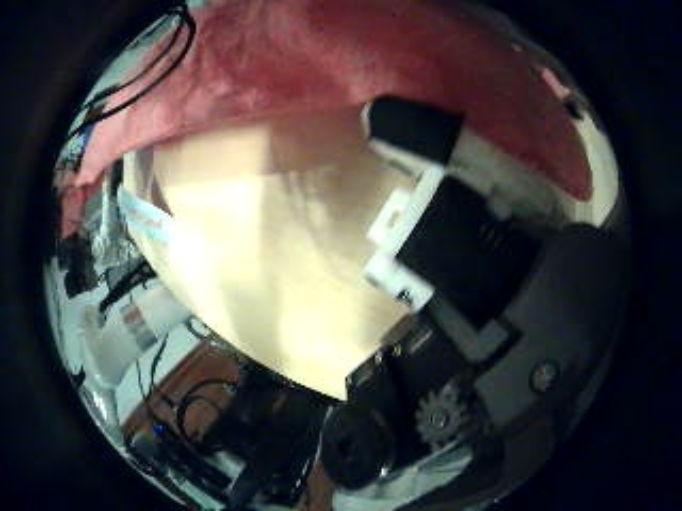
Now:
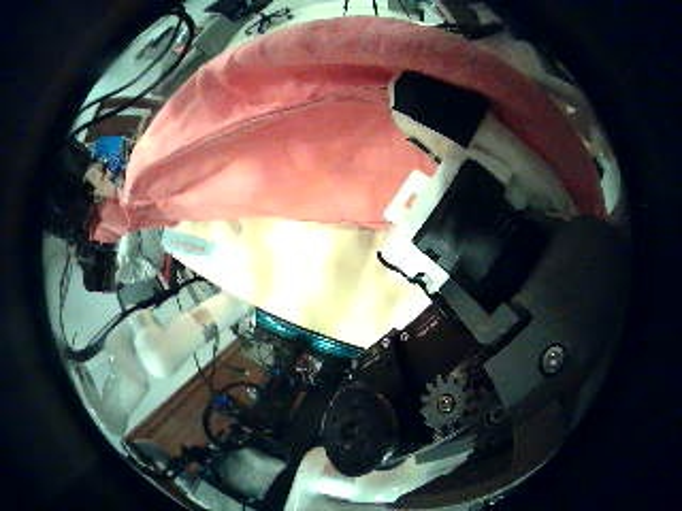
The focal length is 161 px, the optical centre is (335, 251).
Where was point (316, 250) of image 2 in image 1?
[219, 221]
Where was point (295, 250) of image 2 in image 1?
[192, 222]
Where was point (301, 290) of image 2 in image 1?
[221, 304]
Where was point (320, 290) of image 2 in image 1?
[247, 312]
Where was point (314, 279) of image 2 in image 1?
[231, 290]
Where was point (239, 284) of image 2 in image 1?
[166, 277]
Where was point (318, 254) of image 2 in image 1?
[224, 232]
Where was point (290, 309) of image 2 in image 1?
[220, 328]
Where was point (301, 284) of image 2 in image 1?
[217, 293]
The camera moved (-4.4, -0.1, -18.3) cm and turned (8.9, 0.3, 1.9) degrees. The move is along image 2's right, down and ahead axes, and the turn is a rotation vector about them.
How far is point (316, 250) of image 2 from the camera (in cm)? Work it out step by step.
Match in image 1: (219, 221)
Lens distortion: too large to triangulate
Depth by eye ≈ 27.5 cm
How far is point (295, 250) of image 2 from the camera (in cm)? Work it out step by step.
Match in image 1: (192, 222)
Lens distortion: too large to triangulate
Depth by eye ≈ 28.7 cm
